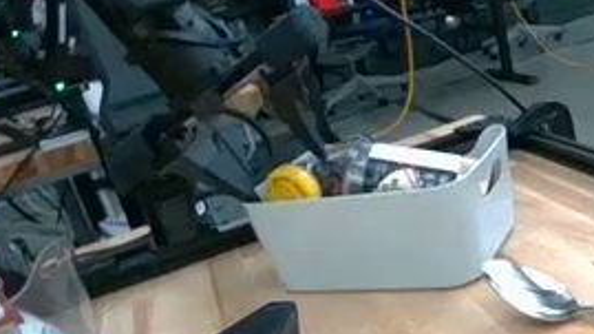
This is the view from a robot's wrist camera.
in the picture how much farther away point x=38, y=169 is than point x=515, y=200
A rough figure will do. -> approximately 1185 mm
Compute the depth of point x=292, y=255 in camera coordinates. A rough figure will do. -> approximately 573 mm
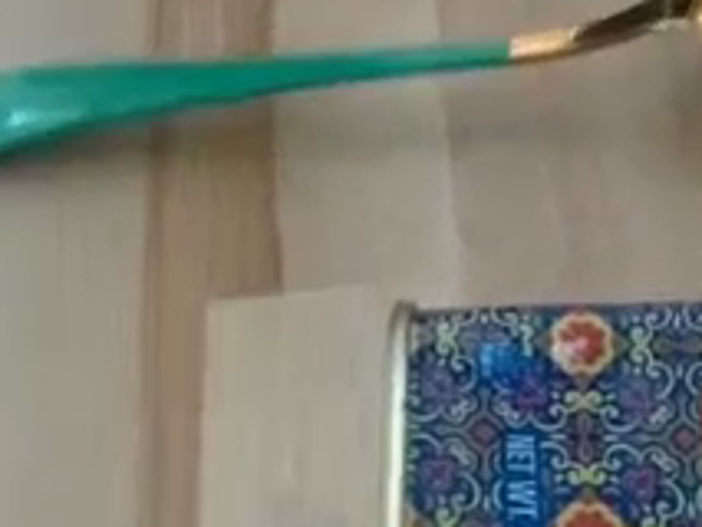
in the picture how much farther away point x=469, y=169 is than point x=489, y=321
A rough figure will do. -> approximately 66 mm
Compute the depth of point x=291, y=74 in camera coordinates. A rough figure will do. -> approximately 197 mm
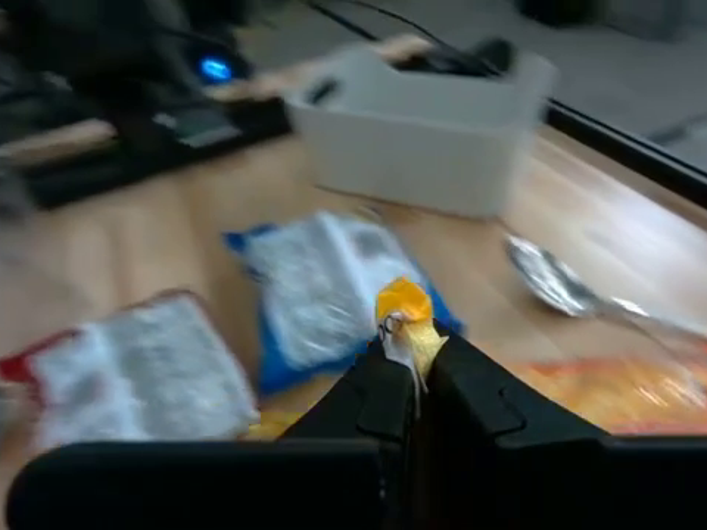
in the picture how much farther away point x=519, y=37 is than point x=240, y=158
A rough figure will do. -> approximately 2475 mm
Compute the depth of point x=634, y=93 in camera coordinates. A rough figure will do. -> approximately 2276 mm
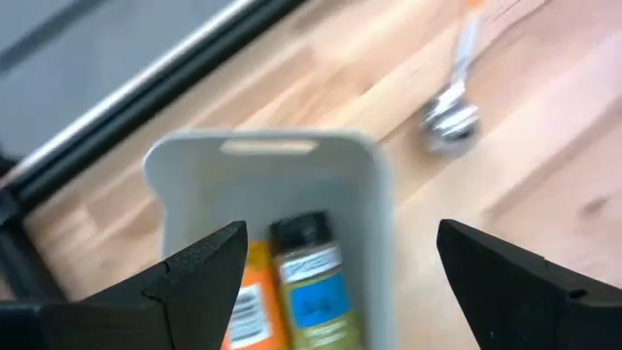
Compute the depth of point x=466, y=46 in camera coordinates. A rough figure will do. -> approximately 261 mm
